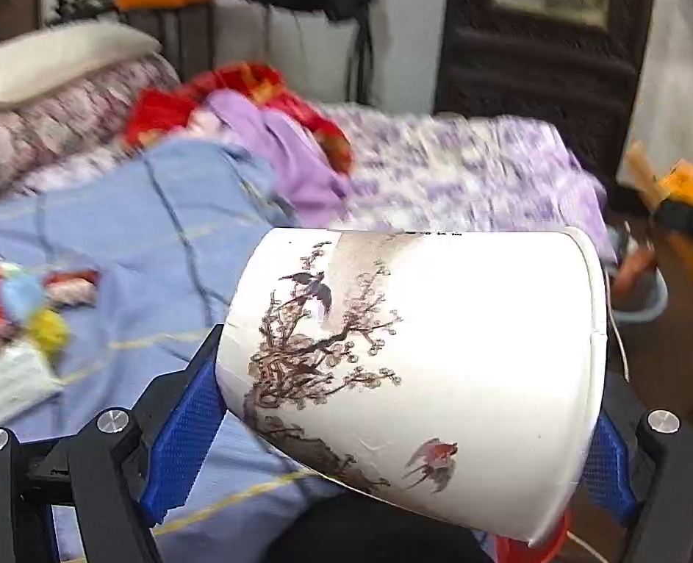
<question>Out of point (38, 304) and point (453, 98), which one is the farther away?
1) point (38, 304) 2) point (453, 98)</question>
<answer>2) point (453, 98)</answer>
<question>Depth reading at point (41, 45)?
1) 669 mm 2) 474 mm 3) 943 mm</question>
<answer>3) 943 mm</answer>
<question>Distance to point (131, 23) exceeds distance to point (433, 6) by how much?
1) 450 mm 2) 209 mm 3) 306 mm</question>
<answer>2) 209 mm</answer>
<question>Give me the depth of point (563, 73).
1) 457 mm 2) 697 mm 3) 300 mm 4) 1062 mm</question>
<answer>4) 1062 mm</answer>
